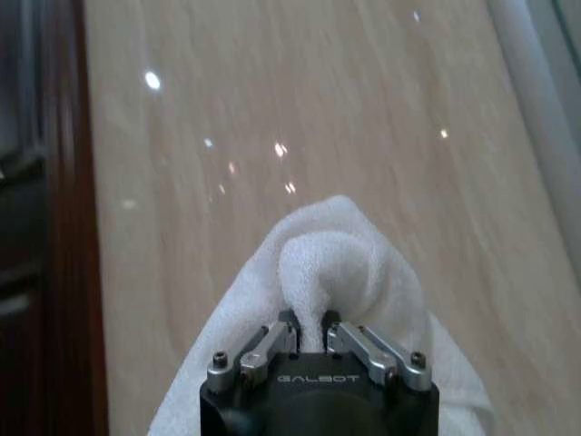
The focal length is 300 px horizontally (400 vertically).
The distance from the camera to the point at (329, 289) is 19.4 cm.
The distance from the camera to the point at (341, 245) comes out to 20.6 cm.
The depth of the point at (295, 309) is 19.1 cm.
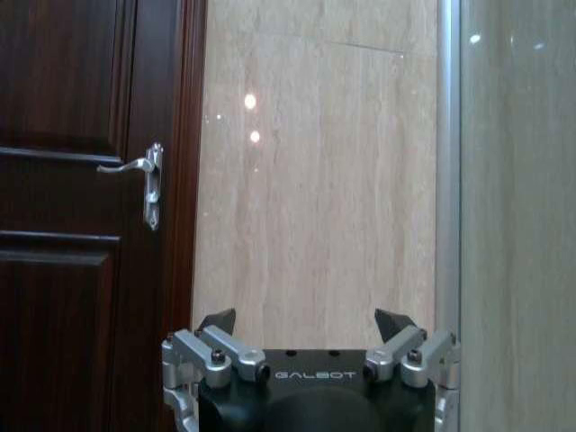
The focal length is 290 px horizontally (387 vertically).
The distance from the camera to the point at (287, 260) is 58.6 cm.
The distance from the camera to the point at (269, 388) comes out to 12.1 cm.
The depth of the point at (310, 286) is 58.8 cm.
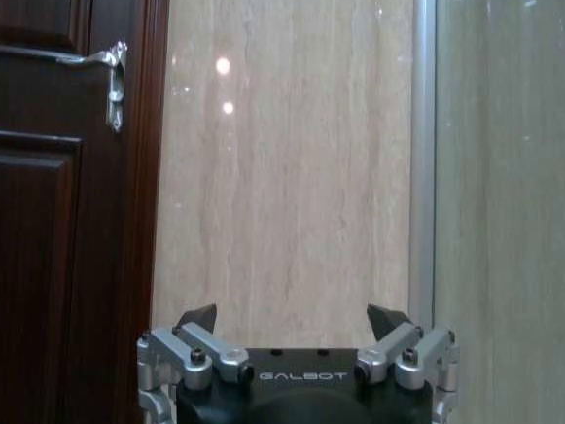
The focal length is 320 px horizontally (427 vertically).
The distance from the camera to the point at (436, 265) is 61.9 cm.
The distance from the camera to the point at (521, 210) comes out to 68.4 cm.
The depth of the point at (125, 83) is 65.0 cm.
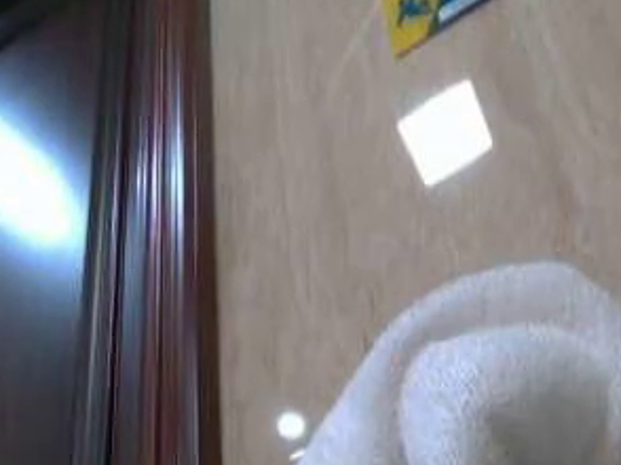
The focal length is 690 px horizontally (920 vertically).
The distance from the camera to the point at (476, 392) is 18.8 cm.
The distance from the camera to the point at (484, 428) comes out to 18.3 cm.
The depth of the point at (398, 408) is 20.8 cm.
